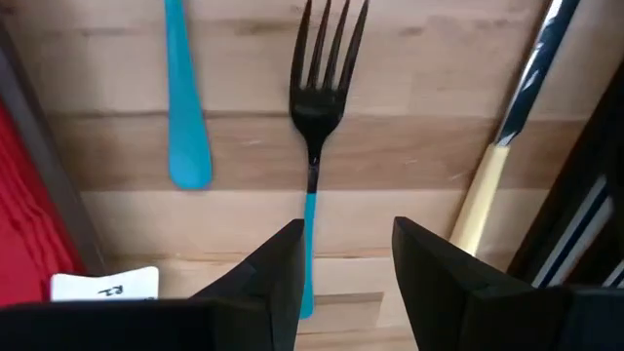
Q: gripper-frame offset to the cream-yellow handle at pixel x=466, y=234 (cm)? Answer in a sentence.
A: You'd move 8.3 centimetres right, 4.6 centimetres down and 7.3 centimetres forward.
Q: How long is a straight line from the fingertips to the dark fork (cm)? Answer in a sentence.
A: I'd put it at 6.6 centimetres.
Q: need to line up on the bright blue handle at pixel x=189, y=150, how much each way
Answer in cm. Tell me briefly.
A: About 7.0 centimetres left and 1.5 centimetres up.
